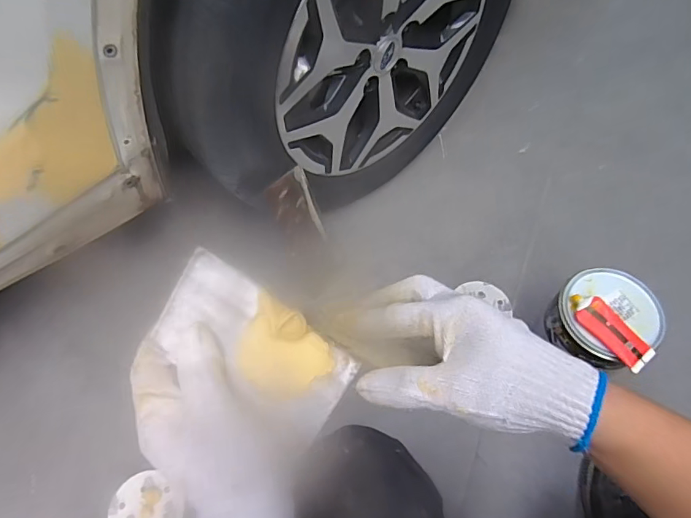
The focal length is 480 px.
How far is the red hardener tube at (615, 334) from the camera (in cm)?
73.8
